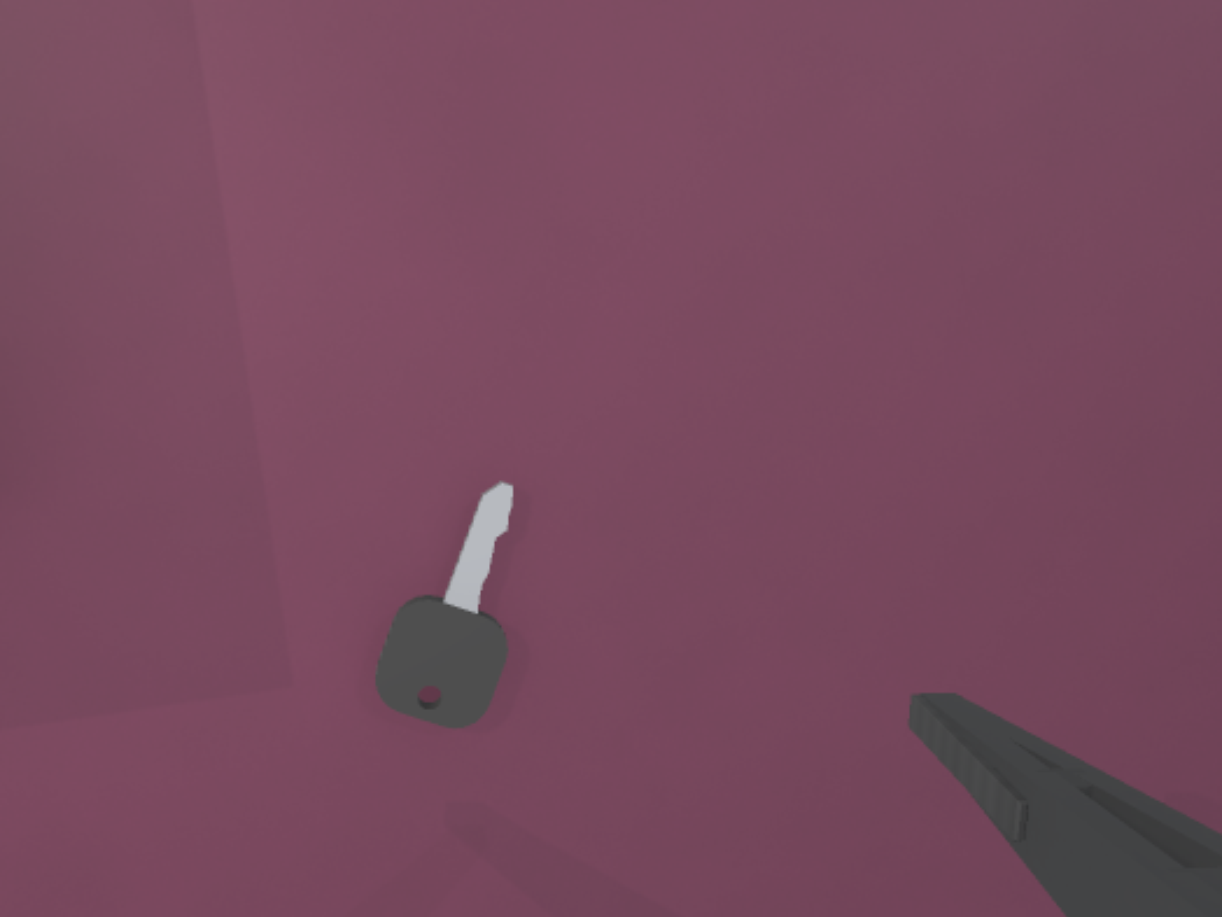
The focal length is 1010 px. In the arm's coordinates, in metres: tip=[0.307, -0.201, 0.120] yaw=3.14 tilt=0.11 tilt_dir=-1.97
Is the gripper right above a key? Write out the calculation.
Key: pixel (451, 633)
Where the gripper would land: (438, 607)
Offset right in the image ≈ 0.002 m
Offset up in the image ≈ -0.004 m
Image right, in the arm's axes = (cos(yaw), sin(yaw)) = (cos(3.14), sin(3.14)) = (-1.000, 0.002)
Image up, in the arm's axes = (-sin(yaw), cos(yaw)) = (-0.002, -1.000)
Move = offset right × image right + offset up × image up = 0.002 × (-1.000, 0.002) + (-0.004) × (-0.002, -1.000) = (-0.002, 0.004) m
New position = tip + move = (0.307, -0.201) + (-0.002, 0.004) = (0.305, -0.197) m
Length of the move = √((-0.002)² + 0.004²) = 0.004 m
Lined up (within 0.02 m)? 0.004 < 0.02, so yes
